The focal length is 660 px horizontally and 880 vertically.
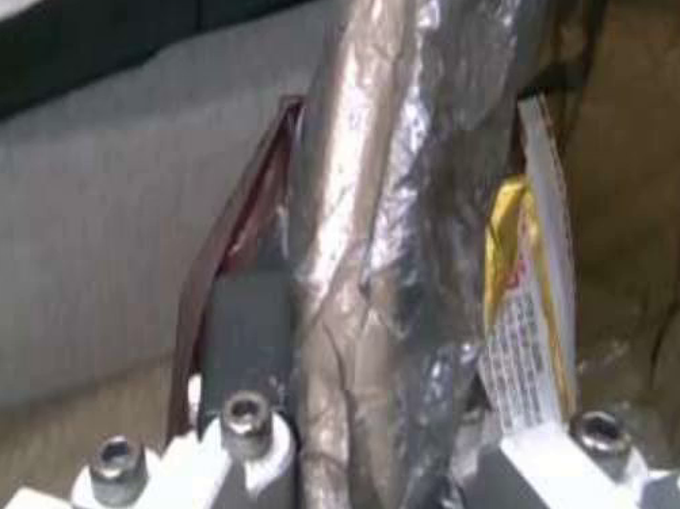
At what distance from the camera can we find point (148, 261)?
0.406 meters

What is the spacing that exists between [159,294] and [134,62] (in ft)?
0.411

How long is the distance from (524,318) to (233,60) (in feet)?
0.764

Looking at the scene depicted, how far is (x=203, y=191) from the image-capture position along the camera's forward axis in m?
0.396

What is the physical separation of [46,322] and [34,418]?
0.062 m

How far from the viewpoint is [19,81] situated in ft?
1.005

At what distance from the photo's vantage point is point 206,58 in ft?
1.231

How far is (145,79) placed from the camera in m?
0.356

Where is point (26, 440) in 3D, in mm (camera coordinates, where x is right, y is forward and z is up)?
(-207, 412, -93)

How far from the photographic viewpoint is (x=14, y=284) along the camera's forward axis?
364 millimetres

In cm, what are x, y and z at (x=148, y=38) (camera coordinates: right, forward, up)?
(-10.6, 35.0, 8.9)

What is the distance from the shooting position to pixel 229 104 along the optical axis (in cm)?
37.2

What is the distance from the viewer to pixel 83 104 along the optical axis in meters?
0.336

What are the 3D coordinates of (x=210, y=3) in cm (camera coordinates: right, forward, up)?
(-7.5, 36.7, 10.8)

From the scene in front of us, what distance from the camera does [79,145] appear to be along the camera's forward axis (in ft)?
1.091

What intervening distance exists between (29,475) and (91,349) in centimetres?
7.1
